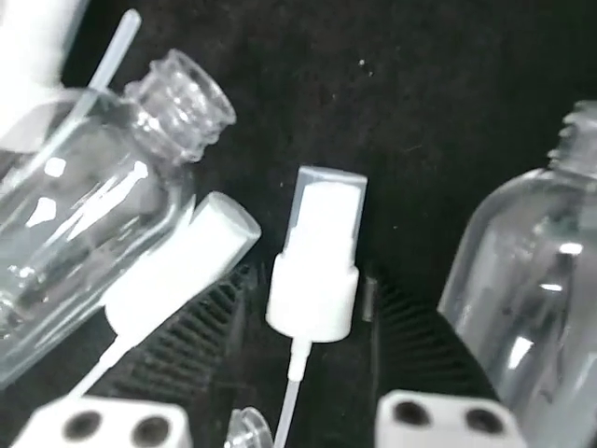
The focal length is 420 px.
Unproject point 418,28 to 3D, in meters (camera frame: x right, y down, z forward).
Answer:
(0.030, -0.046, 0.102)

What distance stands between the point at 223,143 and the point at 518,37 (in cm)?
7.6

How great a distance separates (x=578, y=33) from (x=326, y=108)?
0.062 meters

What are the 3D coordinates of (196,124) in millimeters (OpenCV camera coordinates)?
(-21, -20, 91)

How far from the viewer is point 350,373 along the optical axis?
12.9 cm

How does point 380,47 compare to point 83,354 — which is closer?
point 380,47

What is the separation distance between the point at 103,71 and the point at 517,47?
0.339 feet

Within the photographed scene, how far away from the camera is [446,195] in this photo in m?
0.112

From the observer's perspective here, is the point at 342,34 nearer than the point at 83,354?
Yes

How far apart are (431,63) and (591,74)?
1.51 inches

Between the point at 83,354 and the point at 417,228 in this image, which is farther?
the point at 83,354

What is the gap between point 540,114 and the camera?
4.12 inches

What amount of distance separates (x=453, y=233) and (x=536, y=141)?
1.20 inches

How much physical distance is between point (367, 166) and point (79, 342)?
105mm

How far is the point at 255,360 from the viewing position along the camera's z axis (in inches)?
5.14

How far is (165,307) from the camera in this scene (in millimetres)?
117

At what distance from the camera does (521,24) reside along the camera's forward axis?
0.100m

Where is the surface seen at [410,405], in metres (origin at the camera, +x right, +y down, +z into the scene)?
(0.022, 0.035, 0.080)

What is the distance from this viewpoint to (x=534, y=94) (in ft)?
0.340

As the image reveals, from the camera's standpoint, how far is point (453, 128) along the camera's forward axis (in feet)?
0.351

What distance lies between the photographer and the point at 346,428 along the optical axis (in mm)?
135
